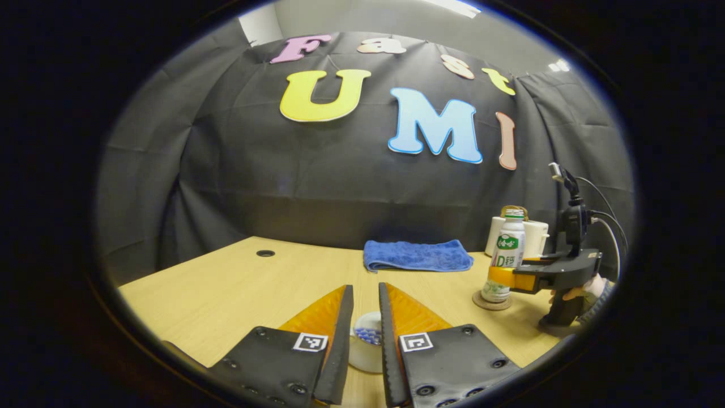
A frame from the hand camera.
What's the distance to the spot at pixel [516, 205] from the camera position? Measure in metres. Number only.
0.604
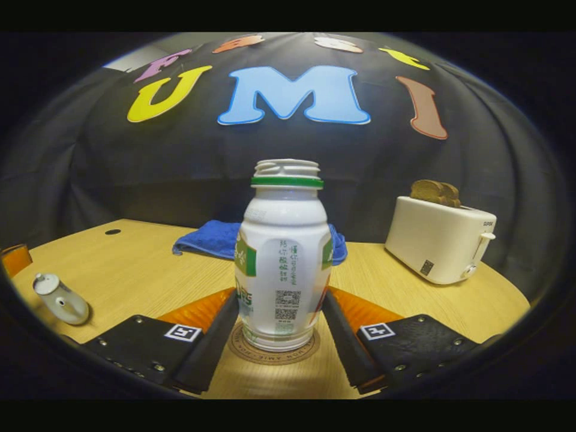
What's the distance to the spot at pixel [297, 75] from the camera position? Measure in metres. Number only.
0.355
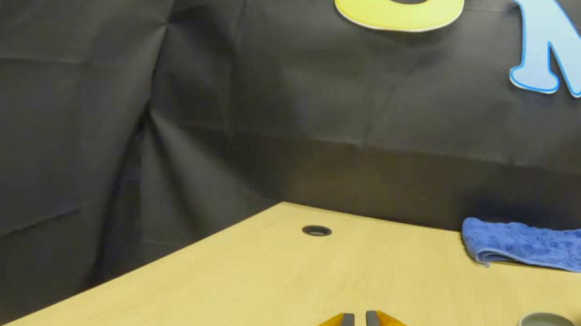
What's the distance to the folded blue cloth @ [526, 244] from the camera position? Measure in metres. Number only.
0.426
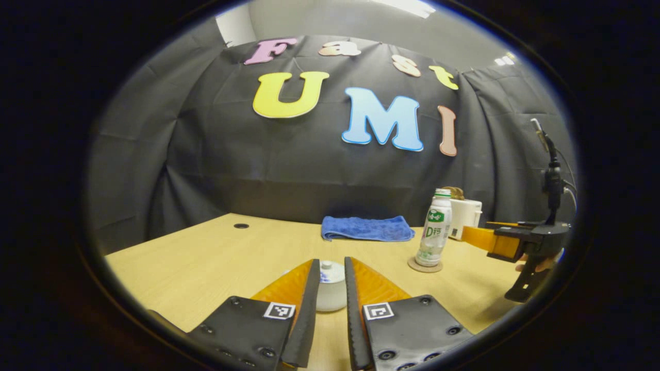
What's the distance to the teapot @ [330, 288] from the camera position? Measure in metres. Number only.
0.172
